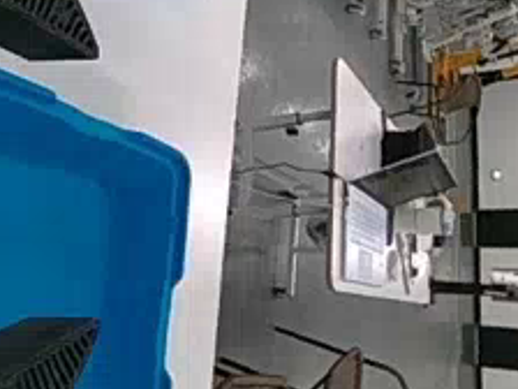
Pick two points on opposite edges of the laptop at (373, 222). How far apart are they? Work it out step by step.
True span ≈ 33.2 cm
Opposite edges: (344, 264), (424, 153)
Span in the image = √((424 - 344)² + (264 - 153)²) = 137 px
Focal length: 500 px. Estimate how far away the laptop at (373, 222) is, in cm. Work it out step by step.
Distance from the camera = focal length · true span / span in the image = 500 · 33.2 / 137 = 121.2 cm
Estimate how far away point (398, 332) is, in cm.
438.2
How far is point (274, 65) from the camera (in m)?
2.523
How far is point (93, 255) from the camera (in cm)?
46.7
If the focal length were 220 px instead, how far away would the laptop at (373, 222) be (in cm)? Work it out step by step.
Distance from the camera = focal length · true span / span in the image = 220 · 33.2 / 137 = 53.3 cm
